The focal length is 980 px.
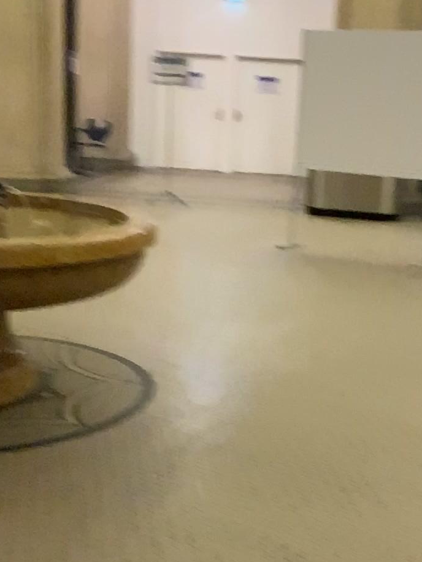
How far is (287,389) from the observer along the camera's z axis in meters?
4.65

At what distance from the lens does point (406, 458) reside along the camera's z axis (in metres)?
3.84

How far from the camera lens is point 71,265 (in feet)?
12.6

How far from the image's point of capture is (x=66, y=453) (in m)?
3.79

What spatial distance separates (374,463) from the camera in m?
3.77

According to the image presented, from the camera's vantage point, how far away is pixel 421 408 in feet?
14.7

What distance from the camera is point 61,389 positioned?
4.49m

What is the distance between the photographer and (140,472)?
3.61m
